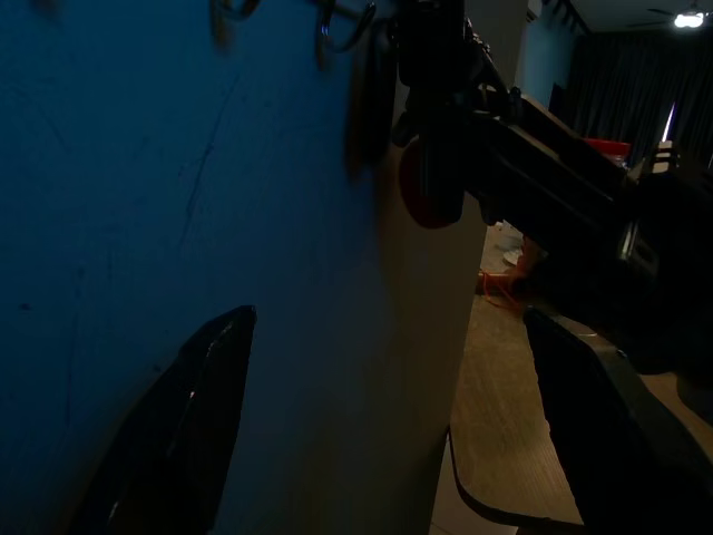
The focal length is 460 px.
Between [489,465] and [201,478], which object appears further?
[489,465]

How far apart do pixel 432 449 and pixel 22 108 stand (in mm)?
378

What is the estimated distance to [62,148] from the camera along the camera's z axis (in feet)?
0.277

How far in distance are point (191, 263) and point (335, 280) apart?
8.5cm

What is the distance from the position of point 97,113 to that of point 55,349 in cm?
4.9

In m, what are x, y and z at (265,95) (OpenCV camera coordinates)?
(-0.028, -0.050, 0.133)

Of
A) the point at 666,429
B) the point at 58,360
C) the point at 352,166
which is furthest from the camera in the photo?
the point at 352,166

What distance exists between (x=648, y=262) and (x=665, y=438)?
0.316 feet

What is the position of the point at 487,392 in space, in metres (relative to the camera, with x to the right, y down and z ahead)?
(0.138, 0.136, 0.493)

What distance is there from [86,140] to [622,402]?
107 millimetres

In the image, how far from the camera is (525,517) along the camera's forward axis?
1.075 ft

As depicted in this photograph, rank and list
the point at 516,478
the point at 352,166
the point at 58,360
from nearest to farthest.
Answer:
the point at 58,360
the point at 352,166
the point at 516,478

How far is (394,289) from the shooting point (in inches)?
9.88

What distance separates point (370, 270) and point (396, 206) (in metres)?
0.035

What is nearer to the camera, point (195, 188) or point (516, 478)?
point (195, 188)

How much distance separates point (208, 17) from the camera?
0.105 meters

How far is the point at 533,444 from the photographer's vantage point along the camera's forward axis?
16.01 inches

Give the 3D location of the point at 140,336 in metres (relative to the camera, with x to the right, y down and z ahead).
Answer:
(-0.054, 0.017, 0.113)

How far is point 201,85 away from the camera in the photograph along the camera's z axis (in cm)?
10.9

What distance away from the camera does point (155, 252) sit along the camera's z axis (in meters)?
0.112

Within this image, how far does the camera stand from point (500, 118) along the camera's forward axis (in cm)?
16.5

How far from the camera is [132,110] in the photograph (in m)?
0.095

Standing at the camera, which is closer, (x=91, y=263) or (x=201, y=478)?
(x=201, y=478)
